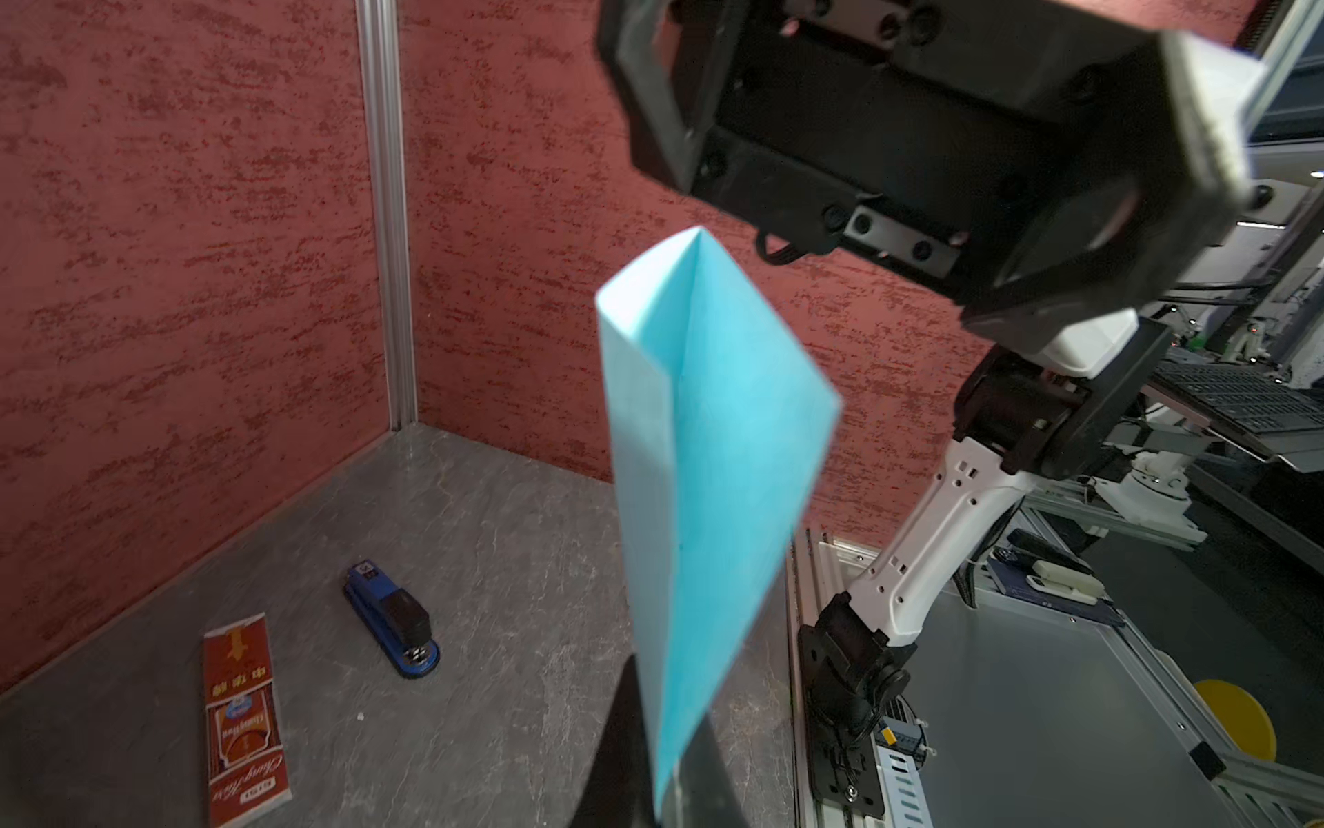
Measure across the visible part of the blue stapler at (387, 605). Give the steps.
Real size ≈ 14.9 cm
Edges: (358, 563), (432, 669)
Apparent size = √((432 − 358)² + (669 − 563)²) = 129 px
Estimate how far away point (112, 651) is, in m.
0.454
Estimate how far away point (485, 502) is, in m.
0.734
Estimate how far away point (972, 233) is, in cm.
13.9
